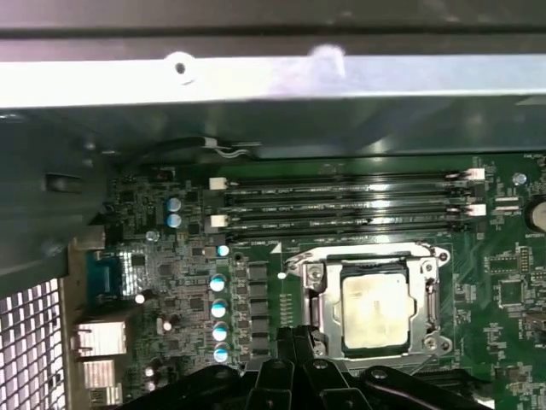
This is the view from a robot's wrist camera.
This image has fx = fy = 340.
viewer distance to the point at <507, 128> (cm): 14.2
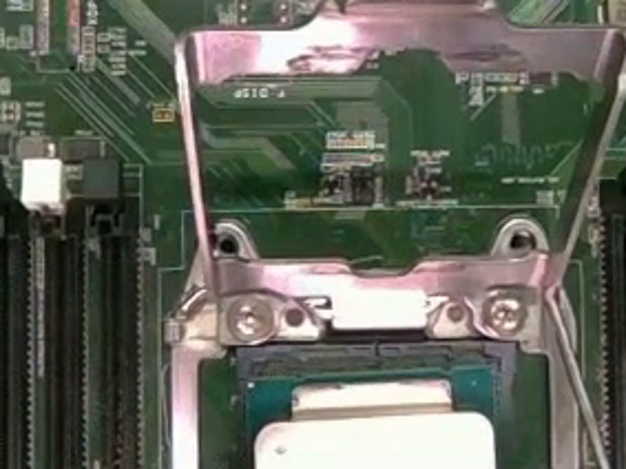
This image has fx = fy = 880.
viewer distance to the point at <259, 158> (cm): 16.6
